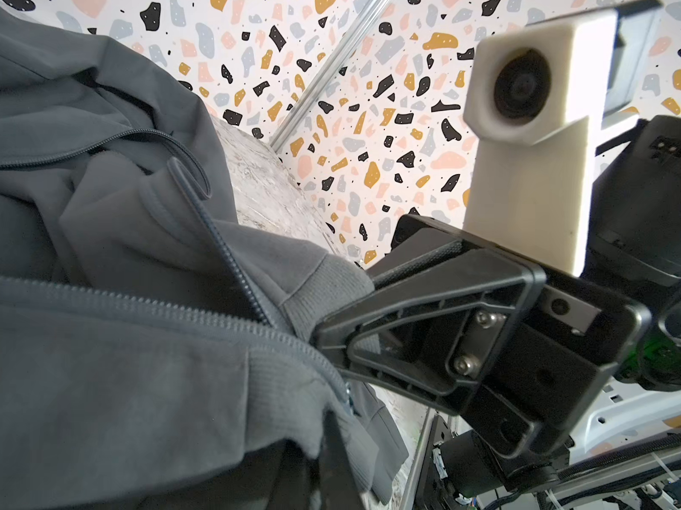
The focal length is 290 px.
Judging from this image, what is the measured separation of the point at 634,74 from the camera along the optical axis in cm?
10.3

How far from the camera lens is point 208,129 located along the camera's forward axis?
33.4 cm

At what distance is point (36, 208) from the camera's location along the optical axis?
15.9 cm

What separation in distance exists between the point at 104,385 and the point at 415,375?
102mm

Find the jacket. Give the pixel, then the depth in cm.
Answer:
(39,376), 5.8 cm

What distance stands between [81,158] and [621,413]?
1.801 ft

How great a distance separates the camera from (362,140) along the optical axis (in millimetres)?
791

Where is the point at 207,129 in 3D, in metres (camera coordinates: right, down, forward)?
(-0.160, -0.139, 0.333)

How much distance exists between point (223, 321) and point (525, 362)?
0.12 meters

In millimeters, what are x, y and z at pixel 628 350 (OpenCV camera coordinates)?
(95, 30, 105)

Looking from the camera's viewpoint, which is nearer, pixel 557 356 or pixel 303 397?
pixel 303 397

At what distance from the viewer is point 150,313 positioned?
6.6cm

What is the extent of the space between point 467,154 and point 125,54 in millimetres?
673

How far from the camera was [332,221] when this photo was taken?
821 mm

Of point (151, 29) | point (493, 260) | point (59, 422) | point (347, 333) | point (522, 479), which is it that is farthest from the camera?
point (151, 29)

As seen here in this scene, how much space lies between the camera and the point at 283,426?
0.07 metres

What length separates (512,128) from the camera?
0.11 metres

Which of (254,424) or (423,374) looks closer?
(254,424)
